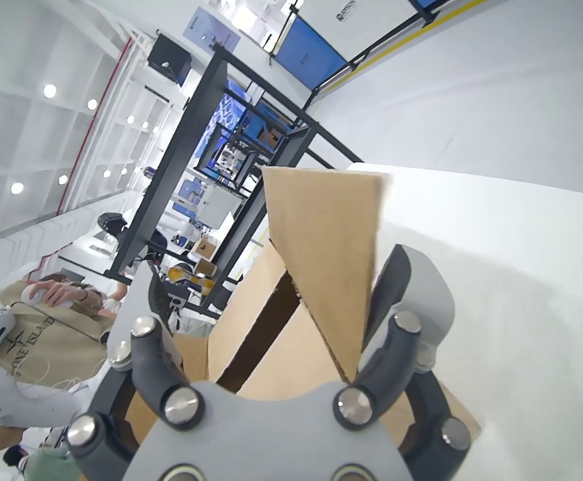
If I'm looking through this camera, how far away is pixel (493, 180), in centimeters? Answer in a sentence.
Relative to the camera, pixel (493, 180) sits at a depth of 29.8 centimeters.
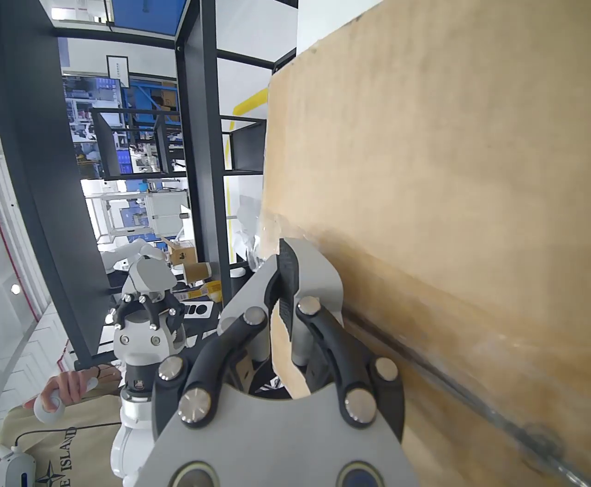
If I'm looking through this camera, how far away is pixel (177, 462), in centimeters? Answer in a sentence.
Relative to the camera, pixel (177, 462) sits at a depth of 4.6 centimeters.
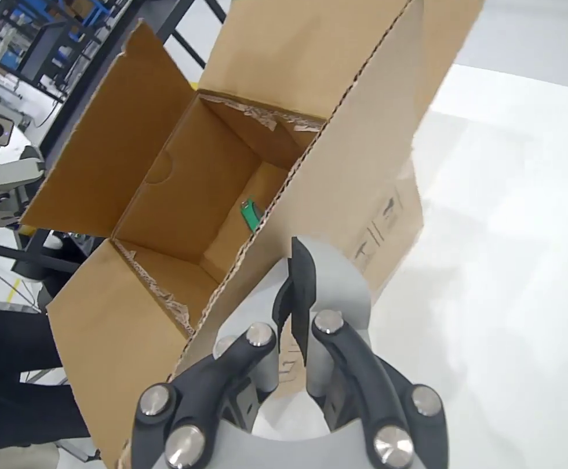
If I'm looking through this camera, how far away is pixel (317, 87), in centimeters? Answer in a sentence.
Relative to the camera, pixel (317, 87) sits at a depth of 26.2 centimeters.
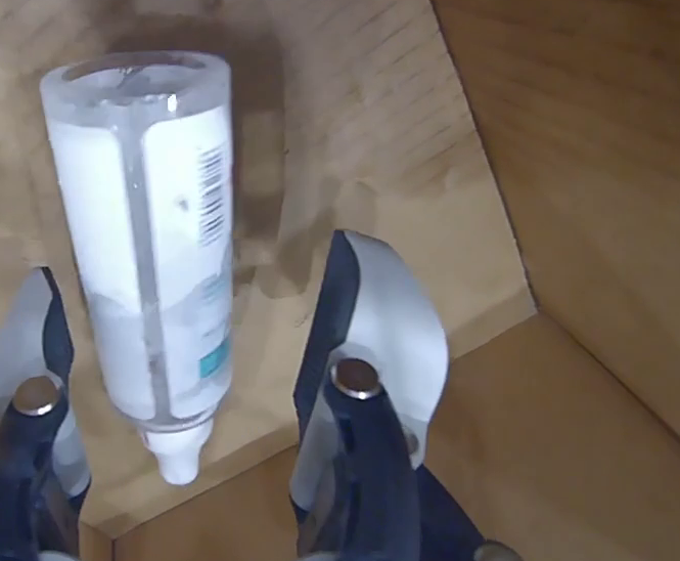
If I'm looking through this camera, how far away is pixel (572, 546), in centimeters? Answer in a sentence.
Relative to the camera, pixel (572, 546) sits at a depth of 17.3 centimeters.
